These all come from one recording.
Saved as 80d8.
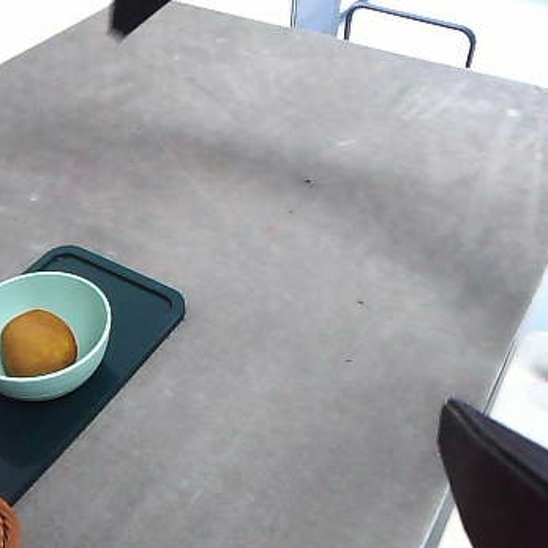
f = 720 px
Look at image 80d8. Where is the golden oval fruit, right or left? Left.
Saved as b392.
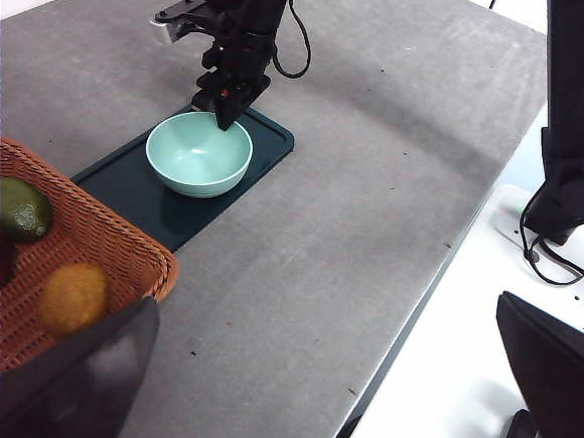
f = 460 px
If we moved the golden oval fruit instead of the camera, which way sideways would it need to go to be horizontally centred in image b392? Right.
